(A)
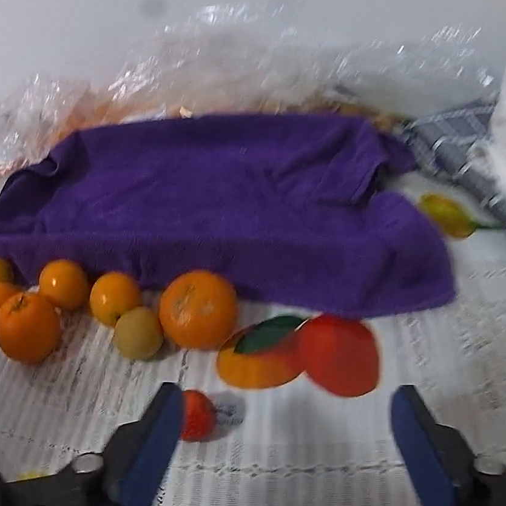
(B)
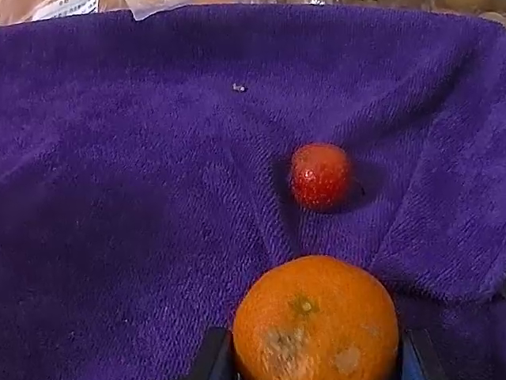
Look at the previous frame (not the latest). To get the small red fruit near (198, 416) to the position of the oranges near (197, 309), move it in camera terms 5 mm to the left, 44 mm up and 26 mm forward.
